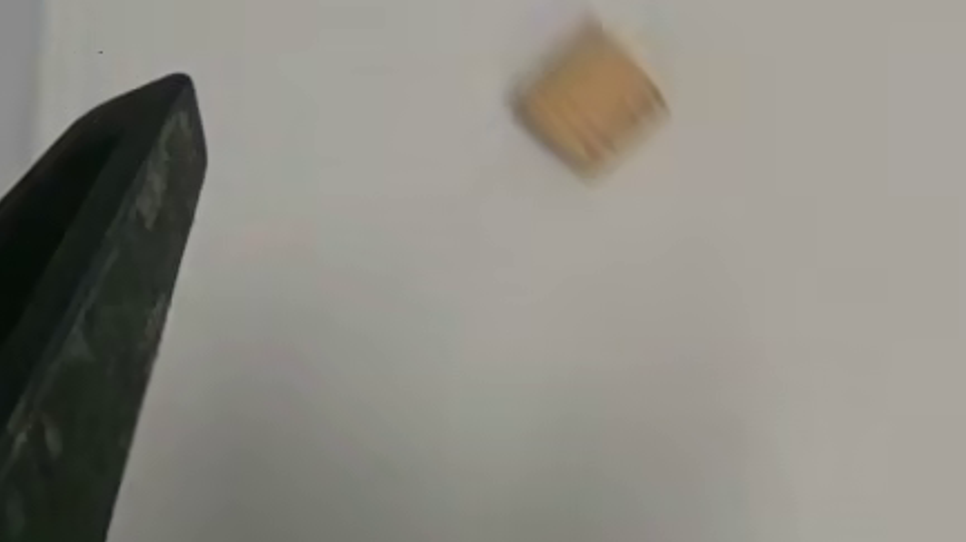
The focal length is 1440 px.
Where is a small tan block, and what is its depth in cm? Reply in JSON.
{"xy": [592, 101], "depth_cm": 39.2}
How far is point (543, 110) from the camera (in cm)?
39.4
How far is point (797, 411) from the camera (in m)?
0.351
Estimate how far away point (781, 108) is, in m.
0.388
